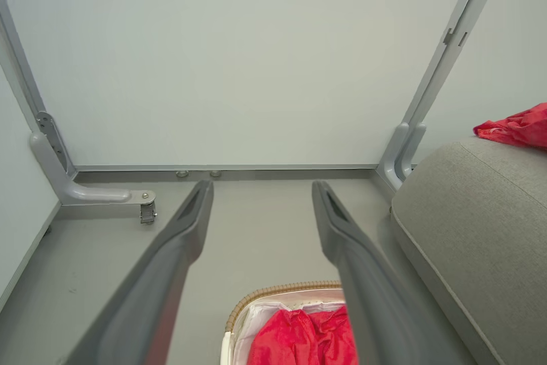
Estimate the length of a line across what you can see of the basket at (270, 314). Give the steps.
True size ≈ 20.3 cm
Opposite edges: (222, 344), (328, 280)
Apparent size = √((328 − 222)² + (344 − 280)²) = 124 px
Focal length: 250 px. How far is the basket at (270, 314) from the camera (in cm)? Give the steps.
Distance from the camera = focal length × true size / apparent size = 250 × 20.3 / 124 = 40.9 cm
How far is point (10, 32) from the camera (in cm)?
47.0
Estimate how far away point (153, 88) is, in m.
0.599
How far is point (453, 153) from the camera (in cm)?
49.4
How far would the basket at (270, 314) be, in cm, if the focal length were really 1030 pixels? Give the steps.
Distance from the camera = focal length × true size / apparent size = 1030 × 20.3 / 124 = 168.6 cm
